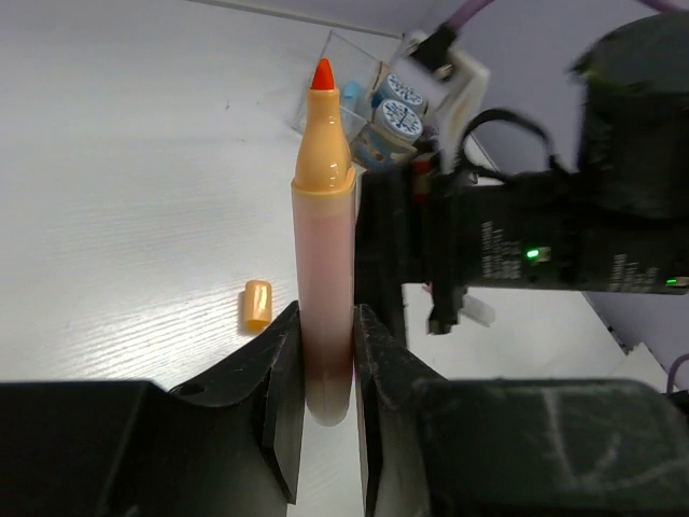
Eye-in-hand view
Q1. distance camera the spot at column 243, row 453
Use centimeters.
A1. 5.7

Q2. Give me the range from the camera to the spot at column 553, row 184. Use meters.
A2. 0.200

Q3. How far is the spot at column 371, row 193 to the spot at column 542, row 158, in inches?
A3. 25.4

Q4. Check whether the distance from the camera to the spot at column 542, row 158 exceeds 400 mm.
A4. Yes.

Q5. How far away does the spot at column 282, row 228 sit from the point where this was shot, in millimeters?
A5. 433

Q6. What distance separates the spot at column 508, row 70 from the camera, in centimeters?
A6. 73.8

